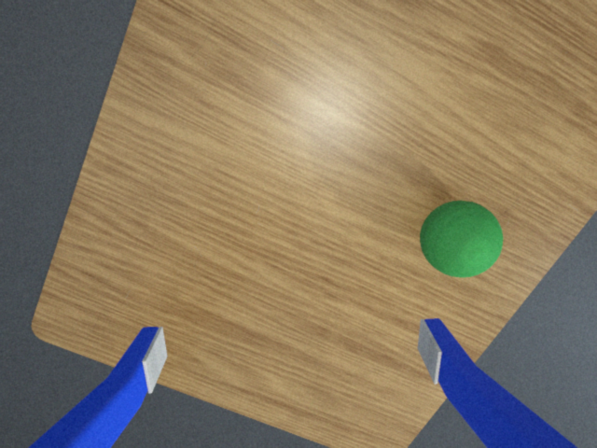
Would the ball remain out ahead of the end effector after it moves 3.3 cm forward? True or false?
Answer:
true
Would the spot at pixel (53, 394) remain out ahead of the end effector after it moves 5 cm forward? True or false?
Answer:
true
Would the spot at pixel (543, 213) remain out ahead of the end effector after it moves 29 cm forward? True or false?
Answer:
false
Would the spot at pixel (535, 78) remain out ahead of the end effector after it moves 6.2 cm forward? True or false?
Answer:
true
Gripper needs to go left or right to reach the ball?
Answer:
right
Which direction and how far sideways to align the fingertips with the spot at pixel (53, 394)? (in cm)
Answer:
16.9 cm to the left
